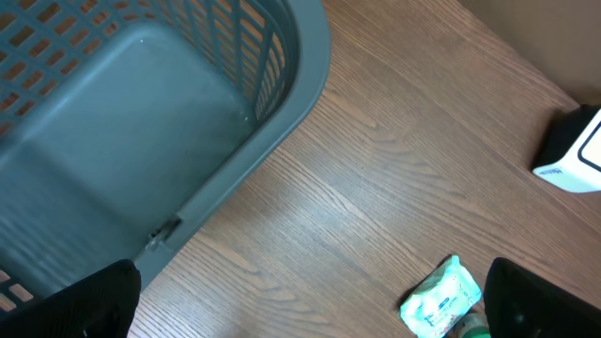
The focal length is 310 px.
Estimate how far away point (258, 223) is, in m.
0.45
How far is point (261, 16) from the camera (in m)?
0.23
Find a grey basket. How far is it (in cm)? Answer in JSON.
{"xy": [160, 88], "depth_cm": 43.5}
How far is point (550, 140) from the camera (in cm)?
50.0
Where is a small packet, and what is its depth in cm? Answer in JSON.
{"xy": [445, 296], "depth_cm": 44.8}
